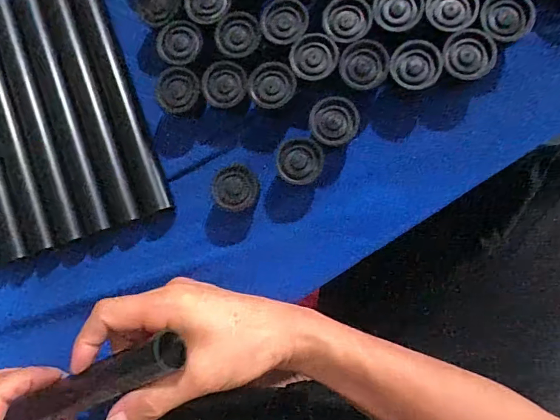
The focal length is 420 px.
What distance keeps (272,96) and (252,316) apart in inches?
6.25

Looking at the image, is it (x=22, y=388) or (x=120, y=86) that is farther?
(x=120, y=86)

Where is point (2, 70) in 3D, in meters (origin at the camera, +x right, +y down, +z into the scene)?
(-0.235, -0.118, 0.354)

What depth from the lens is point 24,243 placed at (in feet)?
1.12

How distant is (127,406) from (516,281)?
0.42 meters

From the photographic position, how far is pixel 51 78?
351 mm

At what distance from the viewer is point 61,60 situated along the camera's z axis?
1.154 ft

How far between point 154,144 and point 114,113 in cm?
4.1

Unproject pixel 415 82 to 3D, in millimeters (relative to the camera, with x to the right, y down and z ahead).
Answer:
(95, -90, 296)

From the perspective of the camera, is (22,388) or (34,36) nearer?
(22,388)

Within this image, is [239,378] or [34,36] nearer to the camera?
[239,378]

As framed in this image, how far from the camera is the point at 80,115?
0.35 meters

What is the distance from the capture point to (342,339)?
28.6cm

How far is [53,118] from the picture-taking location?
349 mm

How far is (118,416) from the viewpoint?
25.2cm

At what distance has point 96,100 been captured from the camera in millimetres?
346

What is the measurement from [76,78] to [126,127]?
6.4 cm

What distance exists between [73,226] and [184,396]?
17.1cm

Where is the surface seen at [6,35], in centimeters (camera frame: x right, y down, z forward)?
(-23.3, -14.9, 35.7)

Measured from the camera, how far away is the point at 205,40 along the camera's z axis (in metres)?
0.32

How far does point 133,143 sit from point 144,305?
0.14 m

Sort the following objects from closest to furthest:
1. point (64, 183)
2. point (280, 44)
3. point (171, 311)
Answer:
point (171, 311) → point (280, 44) → point (64, 183)

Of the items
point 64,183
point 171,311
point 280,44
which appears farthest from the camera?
point 64,183
